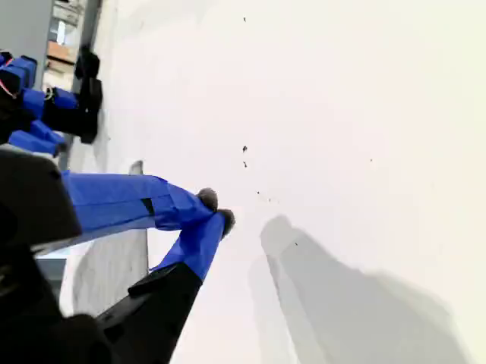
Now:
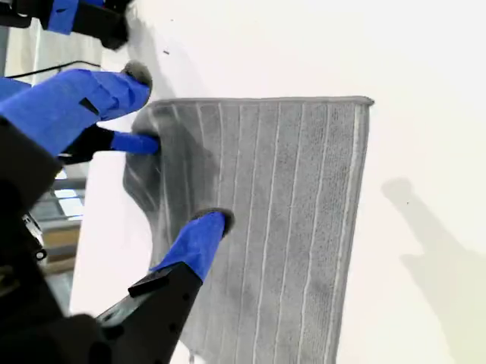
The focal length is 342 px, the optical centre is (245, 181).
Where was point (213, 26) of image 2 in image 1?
[124, 108]
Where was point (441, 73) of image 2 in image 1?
[213, 109]
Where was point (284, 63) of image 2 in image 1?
[149, 126]
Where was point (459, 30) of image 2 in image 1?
[222, 69]
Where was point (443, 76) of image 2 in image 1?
[214, 111]
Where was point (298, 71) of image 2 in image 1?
[154, 131]
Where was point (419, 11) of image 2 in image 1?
[205, 62]
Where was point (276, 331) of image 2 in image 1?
out of view
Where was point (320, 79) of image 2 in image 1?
[163, 134]
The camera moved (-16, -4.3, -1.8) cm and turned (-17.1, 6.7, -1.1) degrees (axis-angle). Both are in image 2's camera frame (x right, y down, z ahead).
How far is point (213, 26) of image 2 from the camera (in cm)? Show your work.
Same point in image 1: (124, 108)
Lens distortion: small
With the camera's turn undone = (124, 108) rotated by (17.1, -6.7, 1.1) degrees = (61, -21)
Disparity in x = 61 − 213 = -152 px
Pixels from centre = 61 − 245 = -184 px
Depth = (focal length × move right − pixels from centre × move ahead) / disparity = (342 × (-16) − (-184) × (-1.8)) / (-152) = (-5472 − 331.2) / (-152) = -5803.2 / (-152) = 38.2 cm
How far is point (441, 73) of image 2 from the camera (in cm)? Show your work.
Same point in image 1: (213, 109)
Lens distortion: small
With the camera's turn undone = (213, 109) rotated by (17.1, -6.7, 1.1) degrees = (168, -12)
Disparity in x = 168 − 441 = -273 px
Pixels from centre = 168 − 245 = -77 px
Depth = (focal length × move right − pixels from centre × move ahead) / disparity = (342 × (-16) − (-77) × (-1.8)) / (-273) = (-5472 − 138.6) / (-273) = -5610.6 / (-273) = 20.6 cm
